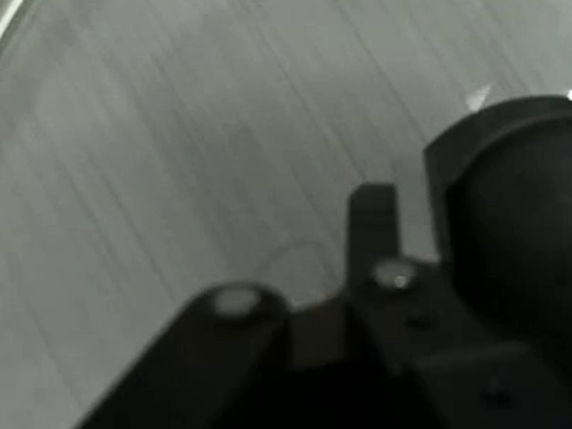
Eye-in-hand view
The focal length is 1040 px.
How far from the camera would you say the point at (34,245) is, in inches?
9.7in
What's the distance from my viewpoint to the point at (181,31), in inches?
9.8in
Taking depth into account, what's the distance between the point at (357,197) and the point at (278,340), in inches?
1.6in
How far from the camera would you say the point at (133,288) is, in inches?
9.5in
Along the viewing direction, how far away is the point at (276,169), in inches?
9.6in
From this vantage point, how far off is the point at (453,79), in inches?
9.5in
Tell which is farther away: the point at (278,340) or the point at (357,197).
the point at (357,197)
